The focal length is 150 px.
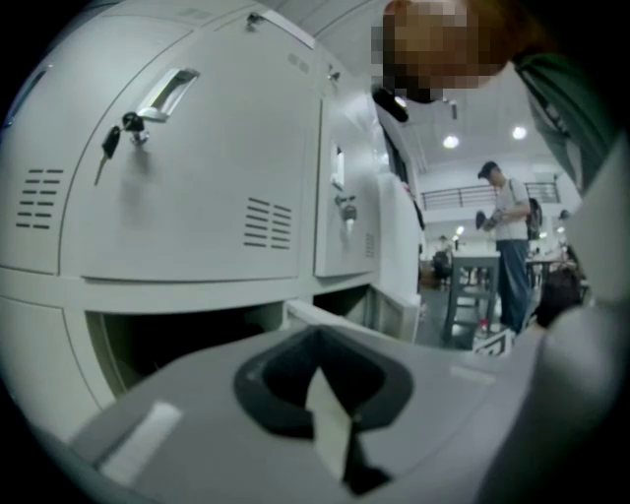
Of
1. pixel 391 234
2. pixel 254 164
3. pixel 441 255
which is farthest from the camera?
pixel 441 255

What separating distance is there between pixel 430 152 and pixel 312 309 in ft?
23.029

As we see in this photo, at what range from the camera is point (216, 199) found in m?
0.138

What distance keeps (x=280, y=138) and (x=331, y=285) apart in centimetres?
26.8

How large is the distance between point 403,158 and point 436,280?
429.4cm

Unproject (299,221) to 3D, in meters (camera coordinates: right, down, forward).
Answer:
(-0.025, -0.046, 0.223)

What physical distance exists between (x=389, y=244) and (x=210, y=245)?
0.456 meters

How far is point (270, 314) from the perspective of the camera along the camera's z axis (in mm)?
289

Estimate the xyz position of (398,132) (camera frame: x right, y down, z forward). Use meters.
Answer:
(2.424, -3.541, 3.337)

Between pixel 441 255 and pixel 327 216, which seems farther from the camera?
pixel 441 255

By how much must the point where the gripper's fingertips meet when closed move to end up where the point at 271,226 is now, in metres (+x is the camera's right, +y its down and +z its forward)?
(-0.067, -0.087, 0.078)

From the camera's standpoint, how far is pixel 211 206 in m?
0.135

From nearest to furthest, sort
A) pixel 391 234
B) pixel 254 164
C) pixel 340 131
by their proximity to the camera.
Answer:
1. pixel 254 164
2. pixel 340 131
3. pixel 391 234

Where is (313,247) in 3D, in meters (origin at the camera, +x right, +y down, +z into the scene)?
(-0.004, -0.008, 0.245)

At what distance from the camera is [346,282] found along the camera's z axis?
31.1cm

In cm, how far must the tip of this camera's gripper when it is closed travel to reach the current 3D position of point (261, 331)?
25.4

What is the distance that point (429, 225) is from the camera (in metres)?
5.064

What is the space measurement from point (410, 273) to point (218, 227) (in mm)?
725

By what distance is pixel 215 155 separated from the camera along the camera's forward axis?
0.132 m

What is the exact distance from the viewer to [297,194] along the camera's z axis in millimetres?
220

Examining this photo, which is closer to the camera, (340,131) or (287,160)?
(287,160)

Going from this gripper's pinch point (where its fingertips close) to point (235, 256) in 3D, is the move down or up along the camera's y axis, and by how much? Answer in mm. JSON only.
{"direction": "up", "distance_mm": 48}

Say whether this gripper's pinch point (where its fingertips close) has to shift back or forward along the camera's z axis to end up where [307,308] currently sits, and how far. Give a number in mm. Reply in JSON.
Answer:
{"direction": "forward", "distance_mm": 74}

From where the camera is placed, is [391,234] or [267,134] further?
[391,234]

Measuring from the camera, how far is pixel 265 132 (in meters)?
0.176

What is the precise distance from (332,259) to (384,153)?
966 millimetres

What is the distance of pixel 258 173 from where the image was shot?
173 millimetres
